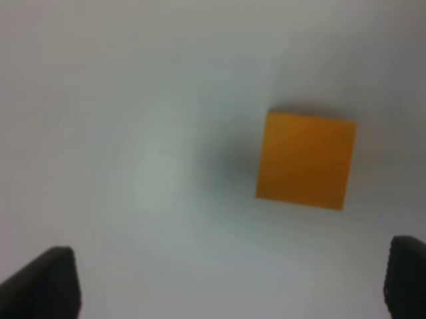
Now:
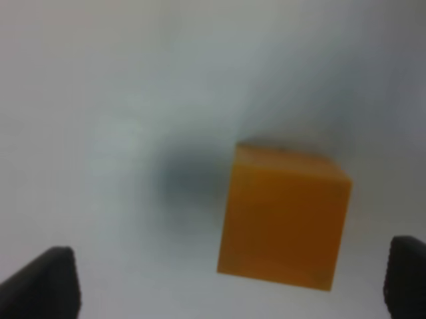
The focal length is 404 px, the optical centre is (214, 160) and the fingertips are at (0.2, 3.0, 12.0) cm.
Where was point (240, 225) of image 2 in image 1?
[272, 160]
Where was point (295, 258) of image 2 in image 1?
[314, 185]
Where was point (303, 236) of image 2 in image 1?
[320, 167]
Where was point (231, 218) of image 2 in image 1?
[266, 156]
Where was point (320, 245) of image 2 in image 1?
[333, 174]
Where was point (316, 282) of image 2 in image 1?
[330, 203]
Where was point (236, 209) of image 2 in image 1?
[270, 148]
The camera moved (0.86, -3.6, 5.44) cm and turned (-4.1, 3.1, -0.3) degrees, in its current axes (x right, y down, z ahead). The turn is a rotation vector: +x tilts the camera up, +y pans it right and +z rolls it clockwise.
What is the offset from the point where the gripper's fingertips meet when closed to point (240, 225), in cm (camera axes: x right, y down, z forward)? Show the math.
Match in image 1: (272, 160)
Lens distortion: small
Corrected for the turn = (272, 160) rotated by (4.1, -3.1, 0.3) degrees = (250, 131)
Disparity in y = 131 - 225 = -94 px
Pixels from centre = 131 - 160 = -29 px
Depth = (focal length * move down - pixels from centre * move ahead) / disparity = (404 * (-3.6) - (-29) * 5.44) / (-94) = (-1454.4 - (-157.76)) / (-94) = -1296.64 / (-94) = 13.8 cm
Right of the camera = (x - centre x) * depth / focal length = (240 - 214) * 13.8 / 404 = 0.9 cm
Down from the camera = (y - centre y) * depth / focal length = (225 - 160) * 13.8 / 404 = 2.2 cm
From the fingertips = (right, down, depth) - fingertips = (0.9, 2.2, 13.8) - (0.2, 3.0, 12.0) = (0.7, -0.8, 1.8) cm
Would the fingertips close on that exact spot? no
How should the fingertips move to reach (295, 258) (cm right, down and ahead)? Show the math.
Match in image 1: (314, 185)
Lens distortion: small
Corrected for the turn = (314, 185) rotated by (4.1, -3.1, 0.3) degrees = (291, 156)
Disparity in y = 156 - 258 = -102 px
Pixels from centre = 156 - 160 = -4 px
Depth = (focal length * move down - pixels from centre * move ahead) / disparity = (404 * (-3.6) - (-4) * 5.44) / (-102) = (-1454.4 - (-21.76)) / (-102) = -1432.64 / (-102) = 14.0 cm
Right of the camera = (x - centre x) * depth / focal length = (295 - 214) * 14.0 / 404 = 2.8 cm
Down from the camera = (y - centre y) * depth / focal length = (258 - 160) * 14.0 / 404 = 3.4 cm
From the fingertips = (right, down, depth) - fingertips = (2.8, 3.4, 14.0) - (0.2, 3.0, 12.0) = (2.6, 0.4, 2.0) cm
Would the fingertips close on that exact spot? no
